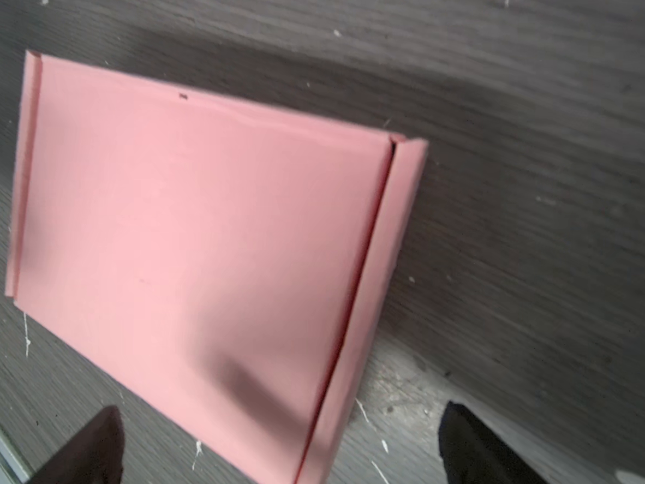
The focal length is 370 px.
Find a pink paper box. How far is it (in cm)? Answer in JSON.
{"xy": [208, 222], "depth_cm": 11.3}
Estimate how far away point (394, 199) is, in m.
0.09
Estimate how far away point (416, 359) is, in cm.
12.7
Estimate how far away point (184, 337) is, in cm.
11.9
